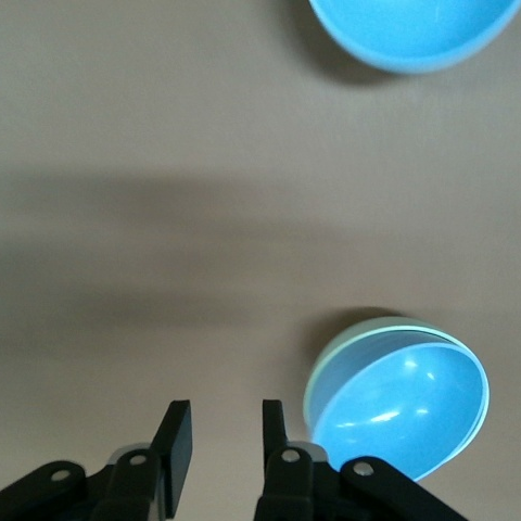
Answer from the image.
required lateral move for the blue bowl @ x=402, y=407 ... Right.
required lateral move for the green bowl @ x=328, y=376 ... Right.
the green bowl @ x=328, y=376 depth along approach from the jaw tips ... 5 inches.
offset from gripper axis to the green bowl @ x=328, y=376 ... Right: 2 inches; down: 1 inch.
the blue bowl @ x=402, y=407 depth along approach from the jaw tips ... 7 inches.
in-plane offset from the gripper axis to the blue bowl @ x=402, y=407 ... Move 5 inches to the right and 3 inches down.
